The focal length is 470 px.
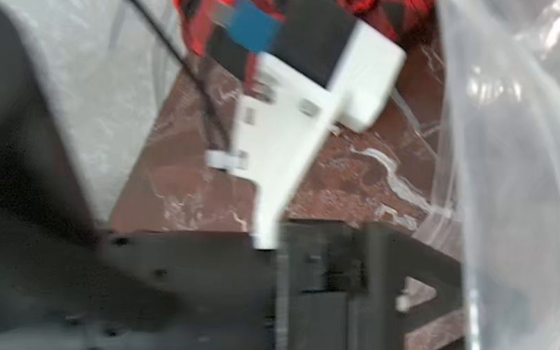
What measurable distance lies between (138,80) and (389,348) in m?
0.516

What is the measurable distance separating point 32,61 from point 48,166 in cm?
2.3

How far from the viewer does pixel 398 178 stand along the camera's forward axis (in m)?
0.322

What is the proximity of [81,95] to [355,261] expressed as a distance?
1.625 ft

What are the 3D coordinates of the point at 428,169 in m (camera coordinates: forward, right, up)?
(0.305, 0.100, 0.004)

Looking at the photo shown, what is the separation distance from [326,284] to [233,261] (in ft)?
0.118

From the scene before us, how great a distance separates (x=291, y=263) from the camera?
15.1cm

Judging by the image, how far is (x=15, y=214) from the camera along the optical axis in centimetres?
13.4

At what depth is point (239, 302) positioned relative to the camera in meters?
0.166

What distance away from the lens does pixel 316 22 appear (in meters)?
0.190

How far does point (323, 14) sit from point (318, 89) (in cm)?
2.7

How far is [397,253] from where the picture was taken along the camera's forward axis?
15.6 cm

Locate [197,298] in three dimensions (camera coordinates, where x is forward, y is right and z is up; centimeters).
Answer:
(16.7, -2.6, -4.0)

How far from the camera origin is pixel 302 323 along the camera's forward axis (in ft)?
0.486

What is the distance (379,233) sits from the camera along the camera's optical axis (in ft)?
0.505

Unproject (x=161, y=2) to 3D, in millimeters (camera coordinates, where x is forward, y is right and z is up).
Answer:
(594, -114, 166)

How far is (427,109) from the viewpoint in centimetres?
31.9
